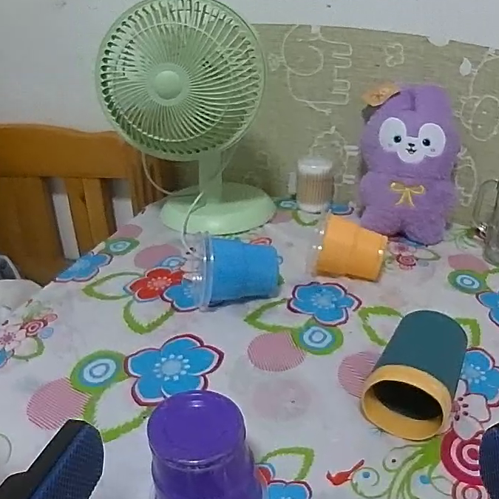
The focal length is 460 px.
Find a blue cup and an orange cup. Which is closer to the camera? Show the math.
Blue cup: at (229, 271), depth ≈ 44.0 cm
Orange cup: at (344, 248), depth ≈ 49.1 cm
Depths: 44.0 < 49.1
Closer: blue cup
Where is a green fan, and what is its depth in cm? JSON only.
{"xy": [180, 64], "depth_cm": 46.5}
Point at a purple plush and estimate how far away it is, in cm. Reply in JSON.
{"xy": [410, 141], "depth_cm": 57.1}
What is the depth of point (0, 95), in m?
0.76
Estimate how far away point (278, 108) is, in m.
0.67
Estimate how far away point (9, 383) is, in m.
0.35
